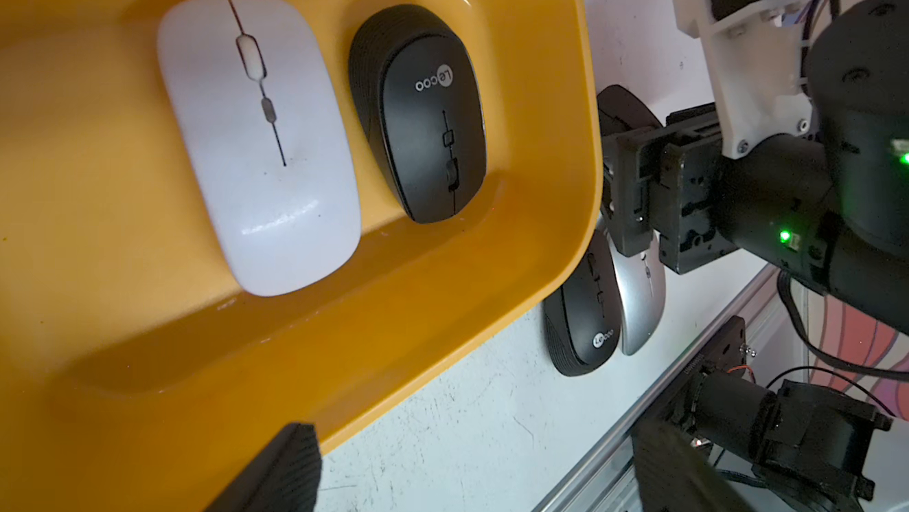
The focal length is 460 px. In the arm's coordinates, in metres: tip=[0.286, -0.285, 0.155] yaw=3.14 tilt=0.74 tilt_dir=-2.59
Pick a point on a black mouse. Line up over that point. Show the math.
Black mouse: at (410, 67)
Where the gripper would land: (291, 295)
Error right in the image ≈ 0.049 m
Error up in the image ≈ 0.089 m
Image right, in the arm's axes = (cos(yaw), sin(yaw)) = (cos(3.14), sin(3.14)) = (-1.000, 0.002)
Image up, in the arm's axes = (-sin(yaw), cos(yaw)) = (-0.002, -1.000)
Move = error right · image right + error up · image up = 0.049 · (-1.000, 0.002) + 0.089 · (-0.002, -1.000) = (-0.049, -0.089) m
Goal = tip + move = (0.286, -0.285) + (-0.049, -0.089) = (0.237, -0.374) m
Distance to move = √((-0.049)² + (-0.089)²) = 0.102 m
Lined up before moving (within 0.02 m)? 0.102 ≥ 0.02, so no
